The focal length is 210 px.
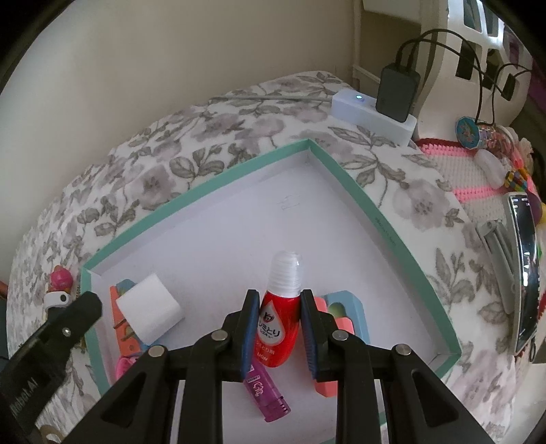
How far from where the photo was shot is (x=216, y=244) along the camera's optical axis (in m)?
0.180

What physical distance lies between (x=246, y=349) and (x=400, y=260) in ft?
0.417

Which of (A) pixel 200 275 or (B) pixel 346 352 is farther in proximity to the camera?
(A) pixel 200 275

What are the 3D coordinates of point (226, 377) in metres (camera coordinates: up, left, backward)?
(-0.051, 0.019, -0.064)

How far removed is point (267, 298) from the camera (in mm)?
111

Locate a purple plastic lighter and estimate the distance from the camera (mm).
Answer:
(266, 393), 113 mm

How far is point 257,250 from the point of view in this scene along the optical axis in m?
0.173

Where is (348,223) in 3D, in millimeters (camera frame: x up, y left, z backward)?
(15, -62, -173)

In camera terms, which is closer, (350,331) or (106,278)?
(350,331)

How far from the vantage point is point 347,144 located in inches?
8.61

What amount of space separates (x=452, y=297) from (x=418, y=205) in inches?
3.77

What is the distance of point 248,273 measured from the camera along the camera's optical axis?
165 mm

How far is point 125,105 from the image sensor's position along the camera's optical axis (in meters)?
0.287

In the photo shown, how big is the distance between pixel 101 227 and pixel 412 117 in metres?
0.448

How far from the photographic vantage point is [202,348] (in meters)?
0.068

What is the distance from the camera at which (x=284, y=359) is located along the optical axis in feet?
0.368

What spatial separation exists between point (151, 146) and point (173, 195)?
6.06 inches

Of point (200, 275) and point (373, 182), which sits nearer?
point (200, 275)

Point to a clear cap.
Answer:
(285,275)
